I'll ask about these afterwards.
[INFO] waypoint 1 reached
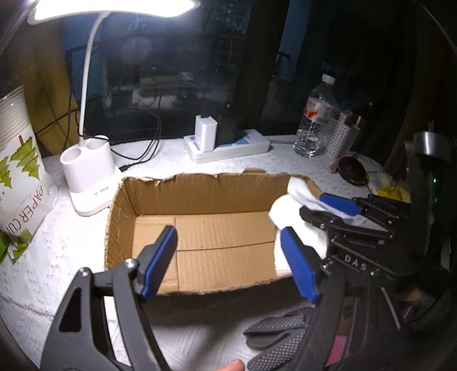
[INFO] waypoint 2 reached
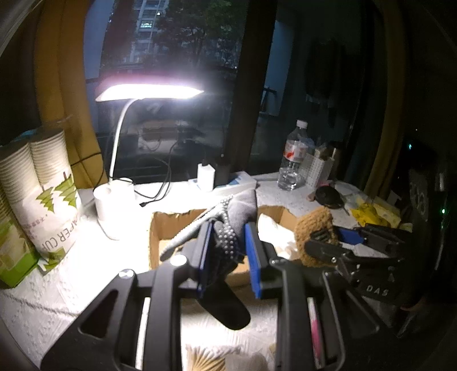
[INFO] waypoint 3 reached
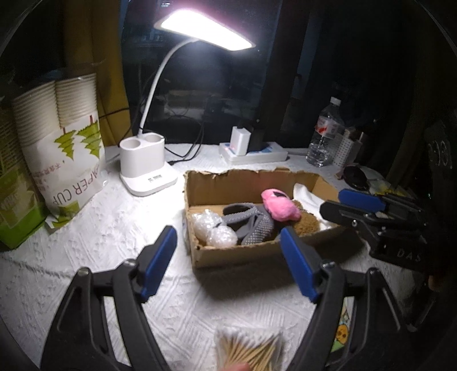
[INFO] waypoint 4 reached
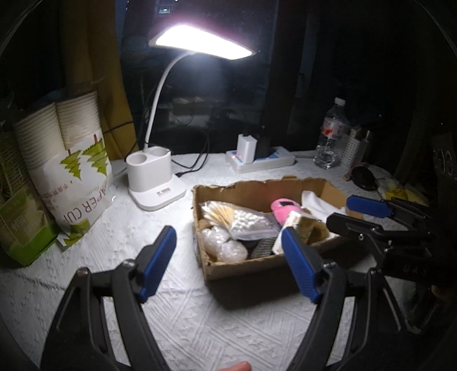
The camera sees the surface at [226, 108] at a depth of forty-eight centimetres.
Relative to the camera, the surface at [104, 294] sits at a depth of six centimetres.
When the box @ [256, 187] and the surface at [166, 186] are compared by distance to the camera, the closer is the box @ [256, 187].
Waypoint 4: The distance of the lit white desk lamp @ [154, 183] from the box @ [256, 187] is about nineteen centimetres.
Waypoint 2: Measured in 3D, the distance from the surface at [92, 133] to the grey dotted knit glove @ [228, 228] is thirty-nine centimetres.
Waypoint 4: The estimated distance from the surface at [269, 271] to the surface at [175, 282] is thirteen centimetres.
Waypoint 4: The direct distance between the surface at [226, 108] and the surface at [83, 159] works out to forty centimetres.
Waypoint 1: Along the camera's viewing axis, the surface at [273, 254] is twenty-one centimetres out.
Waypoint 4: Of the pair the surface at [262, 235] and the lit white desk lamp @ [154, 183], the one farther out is the lit white desk lamp @ [154, 183].
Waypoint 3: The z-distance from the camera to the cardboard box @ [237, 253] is eighteen centimetres.
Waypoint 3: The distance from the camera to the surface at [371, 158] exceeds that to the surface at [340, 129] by thirty-nine centimetres.
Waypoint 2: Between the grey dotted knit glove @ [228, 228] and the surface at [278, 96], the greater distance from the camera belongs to the surface at [278, 96].
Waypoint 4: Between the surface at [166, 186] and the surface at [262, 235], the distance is twenty-one centimetres.
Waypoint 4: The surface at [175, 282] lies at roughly nineteen centimetres from the camera.
